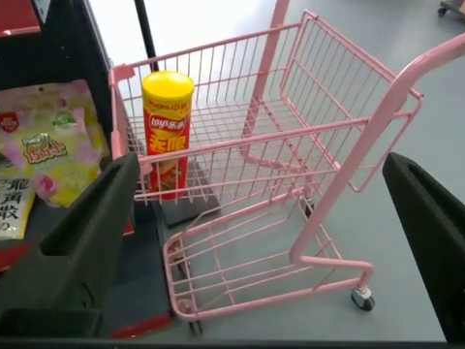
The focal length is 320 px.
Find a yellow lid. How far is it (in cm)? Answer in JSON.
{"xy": [169, 86], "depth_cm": 41.4}
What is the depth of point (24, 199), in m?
0.646
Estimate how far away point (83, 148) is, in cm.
59.1
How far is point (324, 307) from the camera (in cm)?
105.4
